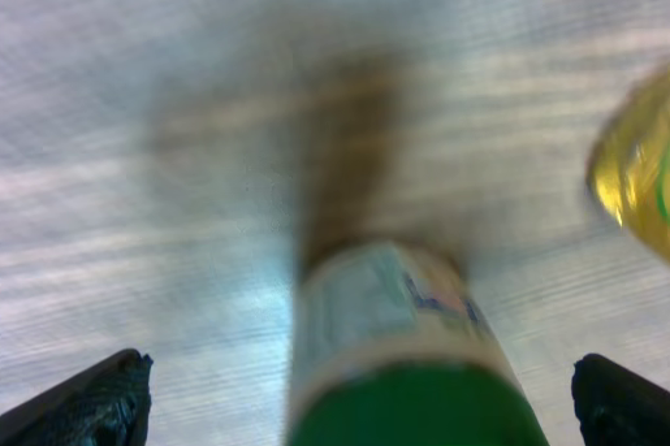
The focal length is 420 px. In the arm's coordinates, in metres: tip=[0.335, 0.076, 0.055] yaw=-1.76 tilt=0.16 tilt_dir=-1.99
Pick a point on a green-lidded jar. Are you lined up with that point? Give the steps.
Green-lidded jar: pixel (406, 389)
Where the gripper would land: (371, 373)
Error right in the picture ≈ 0.006 m
Error up in the picture ≈ 0.001 m
Picture right, in the arm's axes = (cos(yaw), sin(yaw)) = (cos(-1.76), sin(-1.76)) = (-0.188, -0.982)
Picture up, in the arm's axes = (-sin(yaw), cos(yaw)) = (0.982, -0.188)
Move = error right * picture right + error up * picture up = 0.006 * (-0.188, -0.982) + 0.001 * (0.982, -0.188) = (0.000, -0.006) m
Goal = tip + move = (0.335, 0.076) + (0.000, -0.006) = (0.335, 0.070) m
Distance to move = sqrt(0.000^2 + (-0.006)^2) = 0.006 m
Lined up (within 0.02 m)? 0.006 < 0.02, so yes
